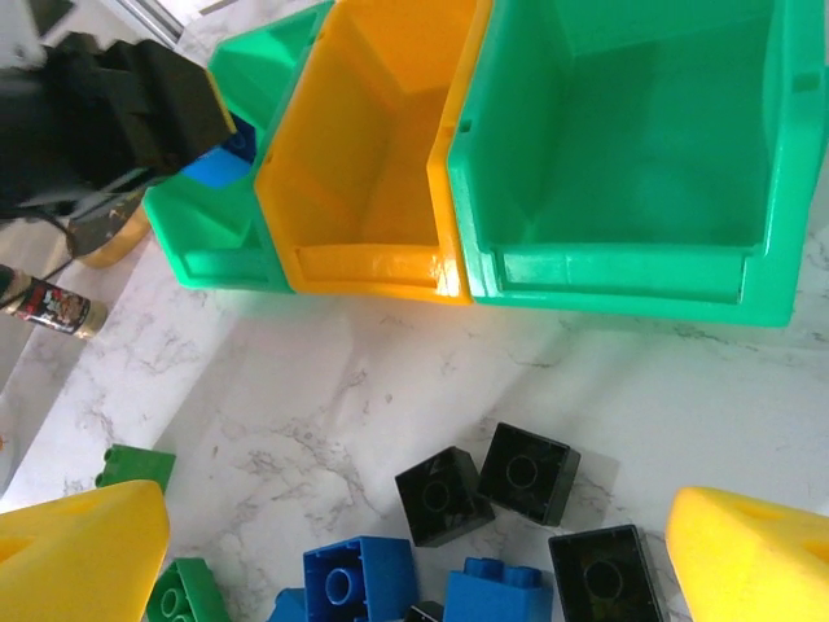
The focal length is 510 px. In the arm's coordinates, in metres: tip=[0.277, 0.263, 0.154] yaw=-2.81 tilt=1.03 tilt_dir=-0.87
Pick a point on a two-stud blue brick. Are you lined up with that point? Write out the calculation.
Two-stud blue brick: at (494, 590)
Spot straight below the gripper: (585, 550)
Error right in the image ~ -0.033 m
Error up in the image ~ -0.012 m
Image right, in the arm's axes = (cos(yaw), sin(yaw)) = (cos(-2.81), sin(-2.81)) = (-0.946, -0.326)
Image up, in the arm's axes = (-sin(yaw), cos(yaw)) = (0.326, -0.946)
Move = error right * image right + error up * image up = -0.033 * (-0.946, -0.326) + (-0.012) * (0.326, -0.946) = (0.027, 0.022) m
Target = tip + move = (0.277, 0.263) + (0.027, 0.022) = (0.304, 0.285) m
Distance to move = sqrt(0.027**2 + 0.022**2) = 0.035 m
Lined up (within 0.02 m)? 0.035 >= 0.02, so no
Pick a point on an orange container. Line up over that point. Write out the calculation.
Orange container: at (352, 182)
Spot straight below the gripper: (585, 550)
Error right in the image ~ -0.112 m
Error up in the image ~ 0.217 m
Image right, in the arm's axes = (cos(yaw), sin(yaw)) = (cos(-2.81), sin(-2.81)) = (-0.946, -0.326)
Image up, in the arm's axes = (-sin(yaw), cos(yaw)) = (0.326, -0.946)
Move = error right * image right + error up * image up = -0.112 * (-0.946, -0.326) + 0.217 * (0.326, -0.946) = (0.177, -0.169) m
Target = tip + move = (0.277, 0.263) + (0.177, -0.169) = (0.454, 0.094) m
Distance to move = sqrt(0.177**2 + (-0.169)**2) = 0.245 m
Already lined up (within 0.02 m)? 0.245 >= 0.02, so no
